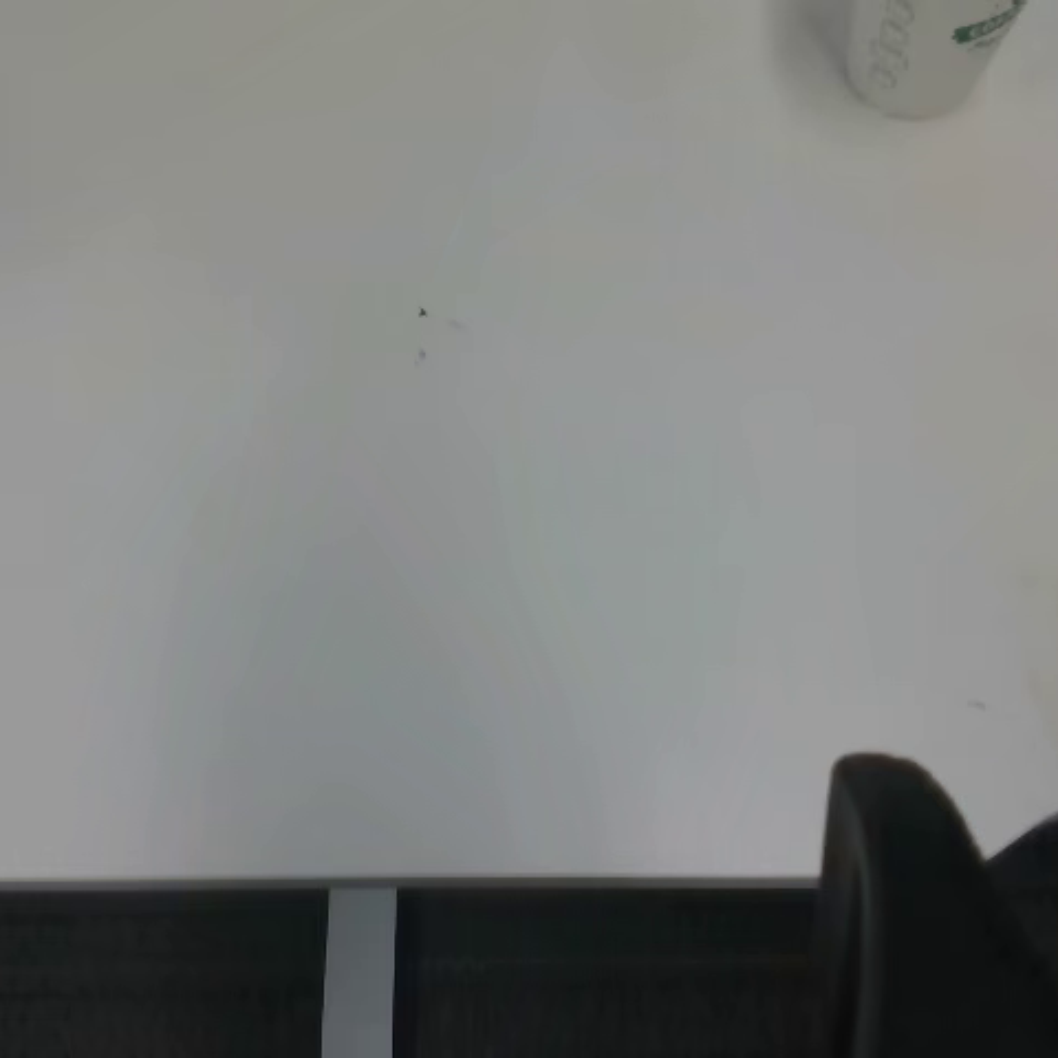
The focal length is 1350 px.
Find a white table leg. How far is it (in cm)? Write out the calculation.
Position in the image: (355, 1026)
Edge pixels: (326, 972), (394, 974)
Apparent span = √((394 − 326)² + (974 − 972)²) = 68 px
Actual span ≈ 6.9 cm
Depth = focal length × actual span ÷ apparent span = 1350 × 6.9 ÷ 68 = 137.0 cm
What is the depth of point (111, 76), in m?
0.63
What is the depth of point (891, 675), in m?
0.49
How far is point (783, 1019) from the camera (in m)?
1.35
